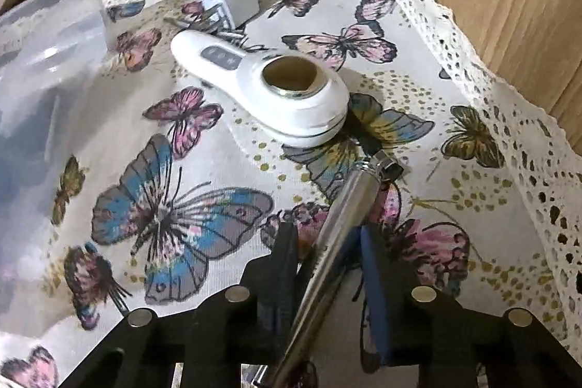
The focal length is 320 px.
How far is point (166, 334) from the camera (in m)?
0.06
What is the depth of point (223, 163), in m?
0.15
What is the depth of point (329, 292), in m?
0.11
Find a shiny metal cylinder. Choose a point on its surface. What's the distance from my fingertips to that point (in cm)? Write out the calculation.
Where the fingertips would meet: at (329, 245), depth ≈ 12.9 cm
Shiny metal cylinder: at (350, 209), depth ≈ 12.5 cm
Forward = object depth - fingertip depth = 12.5 - 12.9 = -0.4 cm
Right of the fingertips ≈ 0.8 cm
Down from the fingertips ≈ -1.6 cm
Straight-line distance = √(forward² + right² + down²) = √((-0.4)² + 0.8² + (-1.6)²) = 1.8 cm
